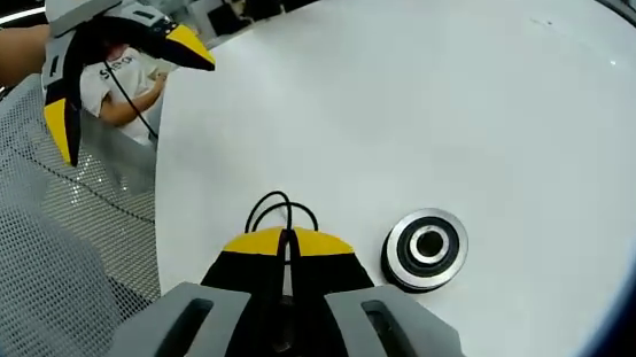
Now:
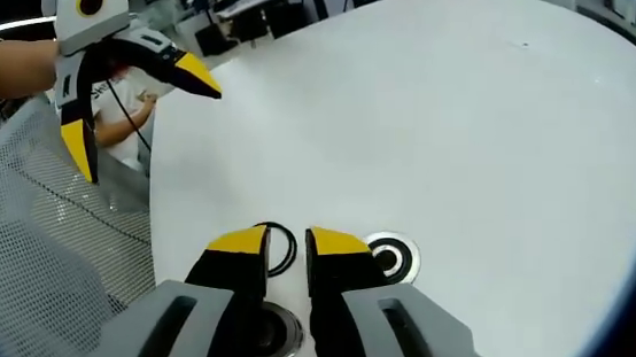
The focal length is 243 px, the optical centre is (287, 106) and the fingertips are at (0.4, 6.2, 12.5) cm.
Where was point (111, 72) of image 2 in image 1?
[107, 53]
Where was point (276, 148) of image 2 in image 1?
[291, 122]
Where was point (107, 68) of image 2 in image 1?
[103, 49]
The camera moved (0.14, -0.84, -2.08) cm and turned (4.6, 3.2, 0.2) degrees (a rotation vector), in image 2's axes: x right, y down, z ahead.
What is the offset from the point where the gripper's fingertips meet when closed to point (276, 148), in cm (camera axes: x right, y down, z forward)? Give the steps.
Match in image 1: (291, 122)
Lens distortion: small
With the camera's turn undone = (291, 122) rotated by (-4.6, -3.2, -0.2) degrees = (277, 142)
Parallax in y = 142 − 148 = -6 px, too small to triangulate
Estimated depth ≈ 24.3 cm
Right of the camera = (x − centre x) × depth ÷ focal length = (276 − 287) × 24.3 ÷ 243 = -1.1 cm
Down from the camera = (y − centre y) × depth ÷ focal length = (148 − 106) × 24.3 ÷ 243 = 4.2 cm
From the fingertips = (right, down, depth) − fingertips = (-1.1, 4.2, 24.3) − (0.4, 6.2, 12.5) = (-1.5, -2.0, 11.8) cm
Between the fingers? no
